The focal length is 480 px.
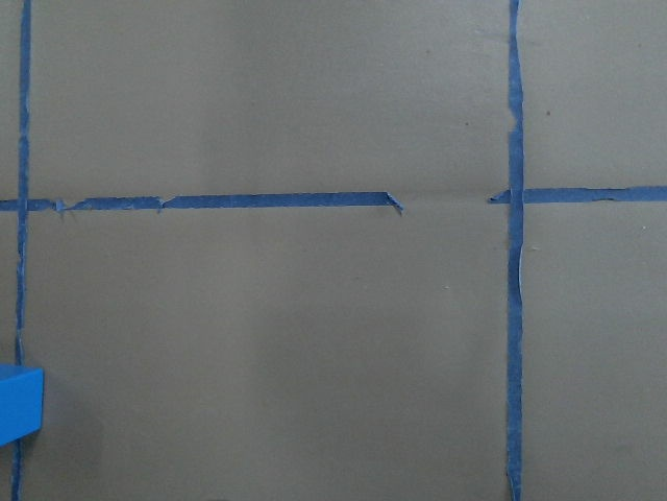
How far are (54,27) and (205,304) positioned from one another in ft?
0.884

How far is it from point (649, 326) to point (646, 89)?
0.160m

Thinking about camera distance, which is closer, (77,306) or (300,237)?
(300,237)

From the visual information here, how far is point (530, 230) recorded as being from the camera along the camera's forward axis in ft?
1.105

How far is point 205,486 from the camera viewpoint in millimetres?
373

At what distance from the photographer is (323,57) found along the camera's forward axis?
1.199 feet

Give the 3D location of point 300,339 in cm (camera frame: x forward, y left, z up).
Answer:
(36.3, 2.6, -6.8)

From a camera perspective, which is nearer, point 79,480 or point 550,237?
point 550,237

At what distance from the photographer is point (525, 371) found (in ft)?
1.099

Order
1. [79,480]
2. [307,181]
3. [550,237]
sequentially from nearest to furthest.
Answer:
1. [550,237]
2. [307,181]
3. [79,480]

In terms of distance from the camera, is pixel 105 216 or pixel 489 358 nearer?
pixel 489 358

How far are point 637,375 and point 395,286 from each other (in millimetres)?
171

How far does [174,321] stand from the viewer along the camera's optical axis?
0.380m

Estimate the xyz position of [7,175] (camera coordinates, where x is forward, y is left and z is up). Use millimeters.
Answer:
(409, 279, 62)

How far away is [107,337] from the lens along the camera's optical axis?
0.390m

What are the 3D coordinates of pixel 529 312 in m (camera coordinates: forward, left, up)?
(0.335, -0.136, -0.044)

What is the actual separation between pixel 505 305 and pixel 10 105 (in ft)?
1.429

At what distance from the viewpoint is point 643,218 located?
0.324 meters

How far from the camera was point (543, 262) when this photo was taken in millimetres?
335

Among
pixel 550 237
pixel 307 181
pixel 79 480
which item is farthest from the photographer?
pixel 79 480

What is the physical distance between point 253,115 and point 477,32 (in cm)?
17.6

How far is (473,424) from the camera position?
34.0 centimetres

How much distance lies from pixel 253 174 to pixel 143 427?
218mm
